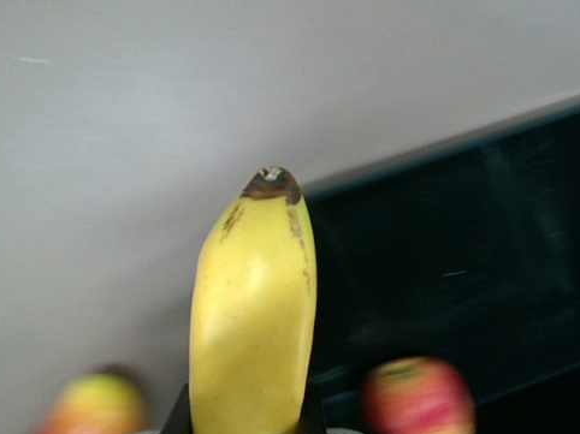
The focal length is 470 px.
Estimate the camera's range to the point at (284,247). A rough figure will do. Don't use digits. one hundred thirty millimetres
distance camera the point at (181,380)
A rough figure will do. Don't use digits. three hundred forty-six millimetres
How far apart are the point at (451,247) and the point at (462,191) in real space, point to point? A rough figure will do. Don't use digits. forty-three millimetres
